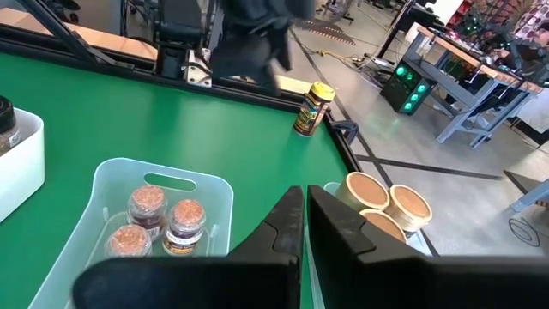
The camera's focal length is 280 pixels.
Measure the straight-line distance from the point at (404, 107) to the point at (251, 263). Answer in meters. No need to be exact. Just the number.
3.6
The point at (404, 107) or the point at (280, 224), which one's closer?
point at (280, 224)
What distance separates the point at (443, 156) from the camera in meters? No need to be exact. Just the number.
2.8
